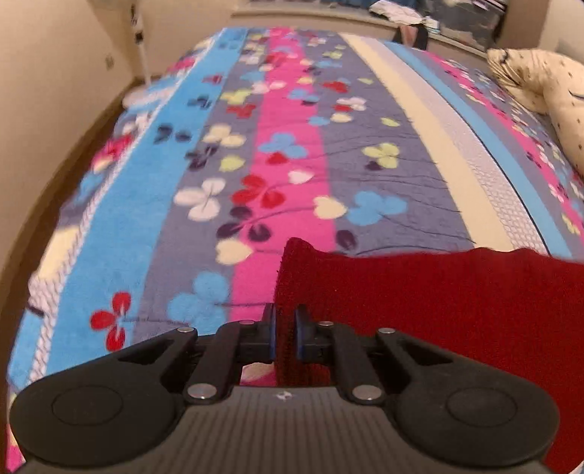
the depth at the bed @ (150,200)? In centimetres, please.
34

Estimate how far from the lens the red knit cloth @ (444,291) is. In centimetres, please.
26

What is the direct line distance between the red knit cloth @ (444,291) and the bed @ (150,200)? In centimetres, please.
38

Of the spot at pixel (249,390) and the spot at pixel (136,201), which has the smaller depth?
spot at pixel (249,390)

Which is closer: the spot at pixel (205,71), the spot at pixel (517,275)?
spot at pixel (517,275)

